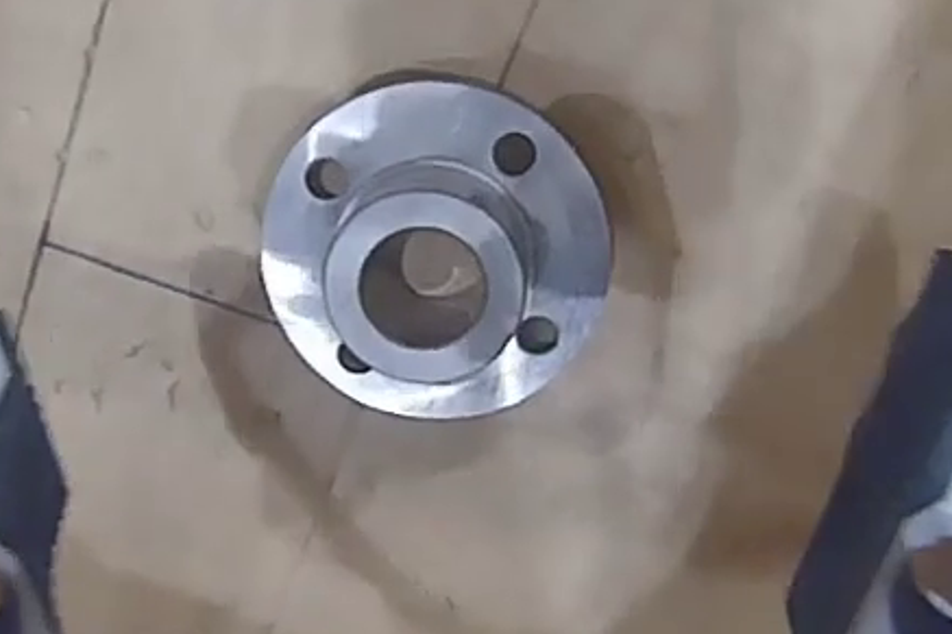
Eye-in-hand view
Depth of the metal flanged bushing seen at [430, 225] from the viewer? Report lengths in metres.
0.157 metres

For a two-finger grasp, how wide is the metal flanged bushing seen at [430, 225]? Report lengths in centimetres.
5.5 centimetres

